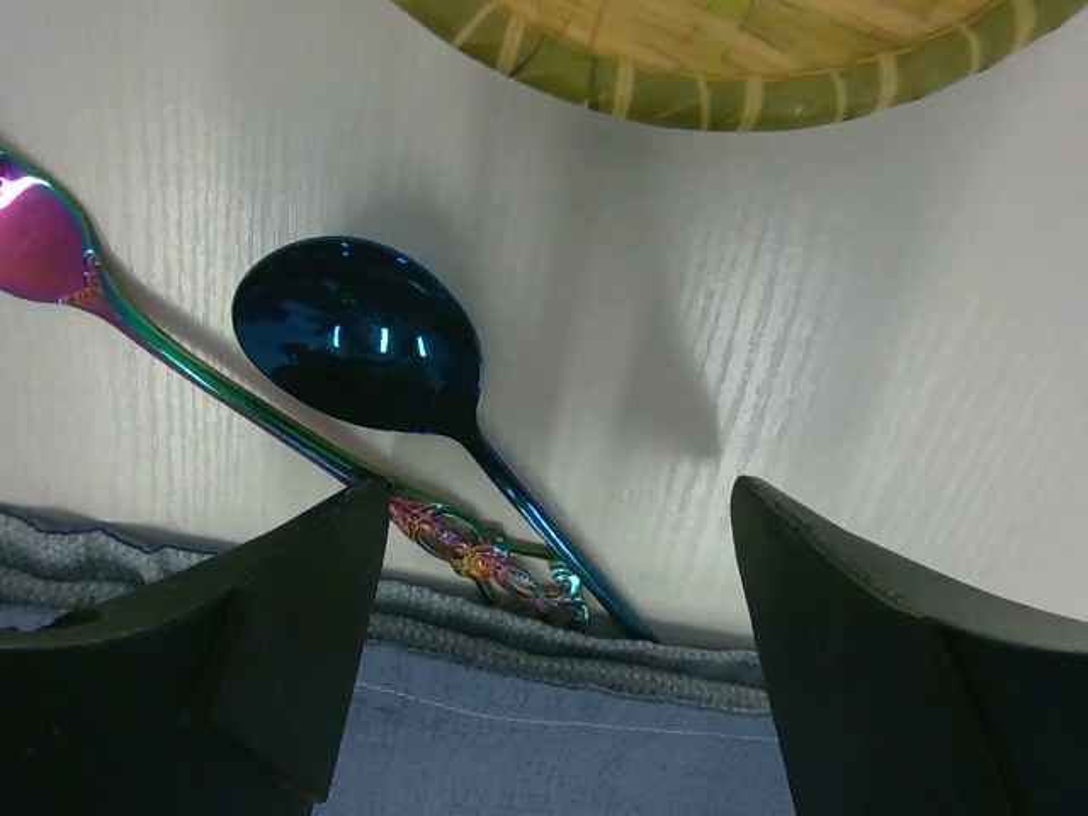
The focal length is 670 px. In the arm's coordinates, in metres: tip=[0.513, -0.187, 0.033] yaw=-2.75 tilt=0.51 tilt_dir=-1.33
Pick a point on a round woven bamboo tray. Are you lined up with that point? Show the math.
Round woven bamboo tray: at (674, 63)
Going straight down, the gripper lands at: (554, 477)
Offset right in the picture ≈ 0.019 m
Offset up in the picture ≈ 0.084 m
Picture right, in the arm's axes = (cos(yaw), sin(yaw)) = (cos(-2.75), sin(-2.75)) = (-0.924, -0.382)
Picture up, in the arm's axes = (-sin(yaw), cos(yaw)) = (0.382, -0.924)
Move = offset right · picture right + offset up · picture up = 0.019 · (-0.924, -0.382) + 0.084 · (0.382, -0.924) = (0.015, -0.085) m
Goal = tip + move = (0.513, -0.187) + (0.015, -0.085) = (0.528, -0.272) m
Distance to move = √(0.015² + (-0.085)²) = 0.086 m
Lined up (within 0.02 m)? 0.086 ≥ 0.02, so no
